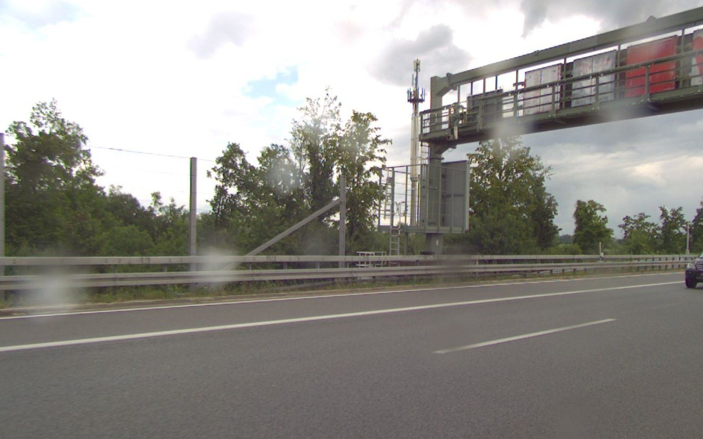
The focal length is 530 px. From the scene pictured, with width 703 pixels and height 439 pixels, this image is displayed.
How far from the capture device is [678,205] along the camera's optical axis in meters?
75.3

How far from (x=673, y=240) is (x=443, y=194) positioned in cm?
6460

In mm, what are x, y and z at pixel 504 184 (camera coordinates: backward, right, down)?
(-49926, 14142, -3104)

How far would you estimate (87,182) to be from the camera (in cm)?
3727

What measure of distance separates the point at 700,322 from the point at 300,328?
8074mm

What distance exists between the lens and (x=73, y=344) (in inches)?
302

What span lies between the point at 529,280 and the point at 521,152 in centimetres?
2836

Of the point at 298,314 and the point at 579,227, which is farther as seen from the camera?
the point at 579,227

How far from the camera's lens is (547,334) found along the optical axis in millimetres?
9117

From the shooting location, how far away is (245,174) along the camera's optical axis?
33510 mm

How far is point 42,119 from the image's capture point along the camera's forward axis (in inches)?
1247

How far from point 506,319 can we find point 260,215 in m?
25.5

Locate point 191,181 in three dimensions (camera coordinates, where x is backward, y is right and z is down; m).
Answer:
(-16.11, -4.85, -1.11)

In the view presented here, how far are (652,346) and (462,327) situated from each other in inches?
119

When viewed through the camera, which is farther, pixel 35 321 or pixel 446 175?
pixel 446 175

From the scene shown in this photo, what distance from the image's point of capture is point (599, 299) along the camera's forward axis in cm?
1531

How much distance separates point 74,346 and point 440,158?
19.0 meters

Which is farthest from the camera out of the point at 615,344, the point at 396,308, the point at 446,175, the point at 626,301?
the point at 446,175

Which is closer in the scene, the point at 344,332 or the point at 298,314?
the point at 344,332

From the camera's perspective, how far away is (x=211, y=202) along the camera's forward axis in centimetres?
3400

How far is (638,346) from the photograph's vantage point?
807 cm

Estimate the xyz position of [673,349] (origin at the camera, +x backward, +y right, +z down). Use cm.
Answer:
(-783, 473, 184)

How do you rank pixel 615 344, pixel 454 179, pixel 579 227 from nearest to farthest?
pixel 615 344
pixel 454 179
pixel 579 227
